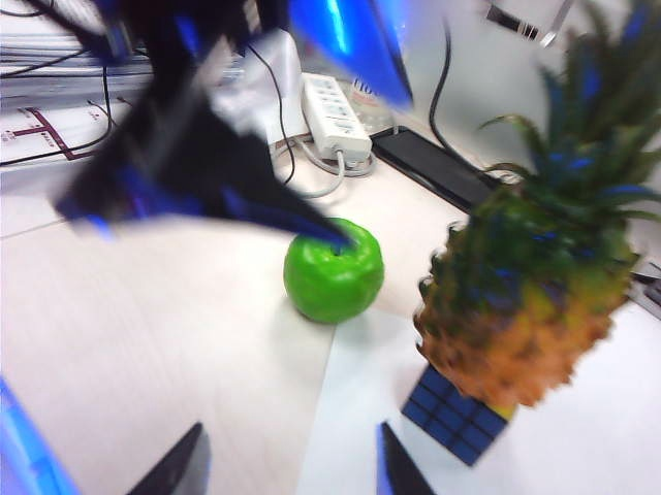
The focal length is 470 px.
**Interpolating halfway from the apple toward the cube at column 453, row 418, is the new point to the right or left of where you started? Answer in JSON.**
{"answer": "right"}

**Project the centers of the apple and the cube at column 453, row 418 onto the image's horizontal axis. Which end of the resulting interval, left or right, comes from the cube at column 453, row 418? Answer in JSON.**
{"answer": "right"}

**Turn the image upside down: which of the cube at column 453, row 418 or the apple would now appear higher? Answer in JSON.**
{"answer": "the cube"}

